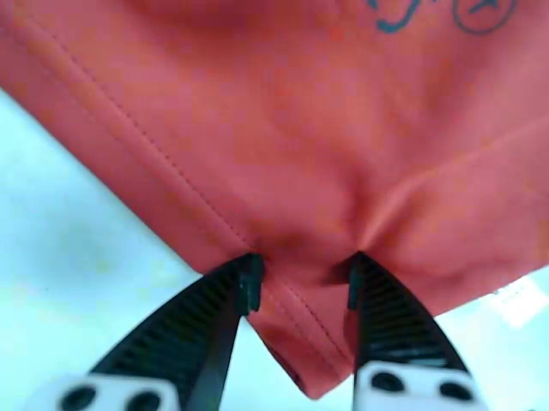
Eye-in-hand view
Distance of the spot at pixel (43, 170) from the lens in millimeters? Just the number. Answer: 122
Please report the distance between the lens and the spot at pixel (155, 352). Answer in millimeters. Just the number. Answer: 87
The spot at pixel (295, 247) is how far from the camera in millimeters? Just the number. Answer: 136
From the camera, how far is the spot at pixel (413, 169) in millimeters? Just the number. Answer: 130
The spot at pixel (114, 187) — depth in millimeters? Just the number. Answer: 126
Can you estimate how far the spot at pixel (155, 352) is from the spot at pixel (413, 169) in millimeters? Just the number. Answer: 96
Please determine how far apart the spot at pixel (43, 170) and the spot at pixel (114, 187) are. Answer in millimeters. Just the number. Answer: 22
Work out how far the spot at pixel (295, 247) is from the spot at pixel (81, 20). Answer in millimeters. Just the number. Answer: 95
